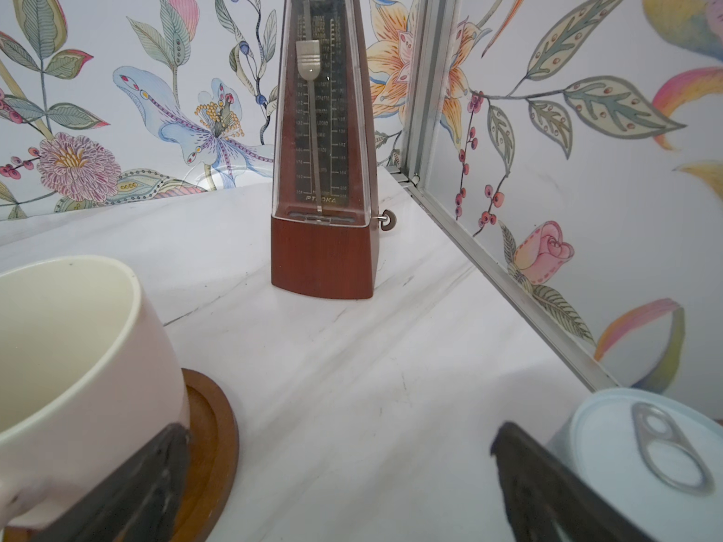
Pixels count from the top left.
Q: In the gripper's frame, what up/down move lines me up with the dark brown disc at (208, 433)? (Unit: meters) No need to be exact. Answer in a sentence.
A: The up/down move of the end effector in its own frame that lines it up with the dark brown disc at (208, 433) is 0.08 m down.
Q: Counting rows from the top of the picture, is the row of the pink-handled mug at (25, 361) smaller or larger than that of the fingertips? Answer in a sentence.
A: The row number is smaller for the pink-handled mug at (25, 361).
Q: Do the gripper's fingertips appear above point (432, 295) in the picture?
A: No.
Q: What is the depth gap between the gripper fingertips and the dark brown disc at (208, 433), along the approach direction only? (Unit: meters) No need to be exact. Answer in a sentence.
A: The gripper's remaining advance to be level with the dark brown disc at (208, 433) is 0.06 m.
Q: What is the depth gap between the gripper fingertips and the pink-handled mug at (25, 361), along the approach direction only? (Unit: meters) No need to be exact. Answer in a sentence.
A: The gripper's remaining advance to be level with the pink-handled mug at (25, 361) is 0.05 m.
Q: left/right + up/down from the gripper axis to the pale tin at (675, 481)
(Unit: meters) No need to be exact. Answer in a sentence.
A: The in-plane displacement from the gripper axis to the pale tin at (675, 481) amounts to 0.13 m to the right and 0.03 m down.
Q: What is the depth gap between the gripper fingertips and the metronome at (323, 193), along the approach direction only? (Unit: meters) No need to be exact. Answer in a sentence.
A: The gripper's remaining advance to be level with the metronome at (323, 193) is 0.17 m.
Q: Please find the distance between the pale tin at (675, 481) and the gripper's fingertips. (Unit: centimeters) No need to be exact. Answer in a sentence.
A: Measured at the fingertips, my distance to the pale tin at (675, 481) is 13 cm.
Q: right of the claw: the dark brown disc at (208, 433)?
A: no
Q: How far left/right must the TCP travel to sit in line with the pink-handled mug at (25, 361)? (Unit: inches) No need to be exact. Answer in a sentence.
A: Measured left/right from the fingertips, the pink-handled mug at (25, 361) sits 5 in to the left.
